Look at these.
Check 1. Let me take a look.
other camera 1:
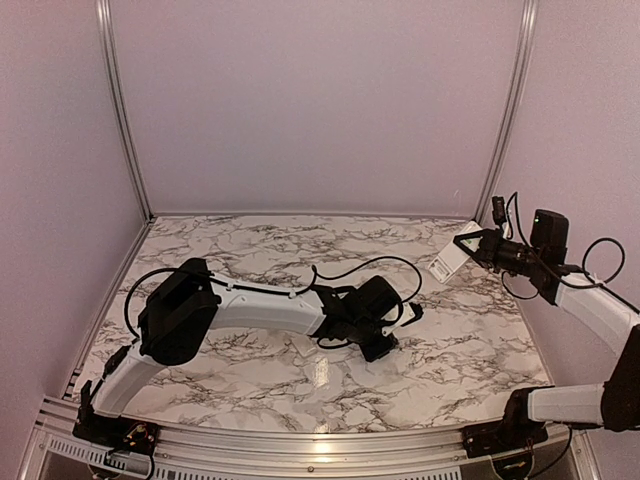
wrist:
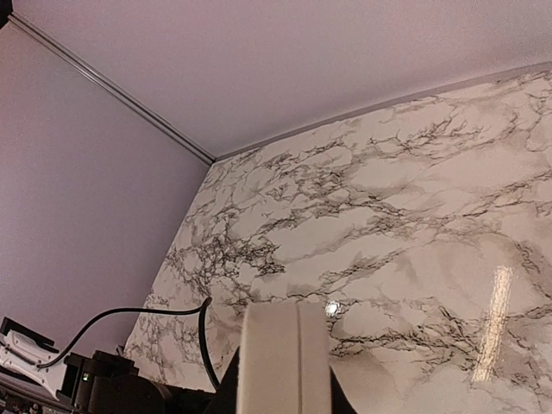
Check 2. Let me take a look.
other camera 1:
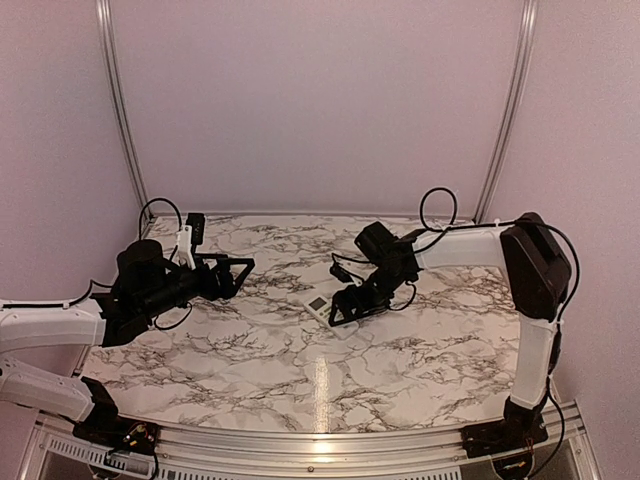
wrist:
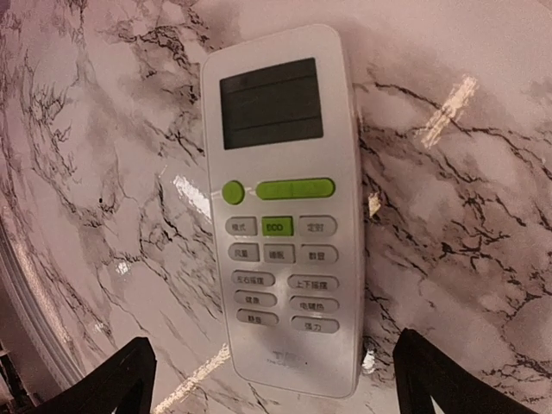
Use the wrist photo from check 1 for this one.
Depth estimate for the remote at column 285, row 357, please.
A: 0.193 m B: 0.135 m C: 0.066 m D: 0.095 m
C
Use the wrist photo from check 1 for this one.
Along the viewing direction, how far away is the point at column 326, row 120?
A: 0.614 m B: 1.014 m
A
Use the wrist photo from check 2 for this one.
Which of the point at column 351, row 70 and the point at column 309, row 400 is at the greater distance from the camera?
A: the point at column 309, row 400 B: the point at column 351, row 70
A
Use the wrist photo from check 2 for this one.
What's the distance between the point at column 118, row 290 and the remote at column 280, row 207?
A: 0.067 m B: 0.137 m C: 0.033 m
B
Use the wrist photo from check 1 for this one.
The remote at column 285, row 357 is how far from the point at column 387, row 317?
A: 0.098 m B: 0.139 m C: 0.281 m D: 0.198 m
C
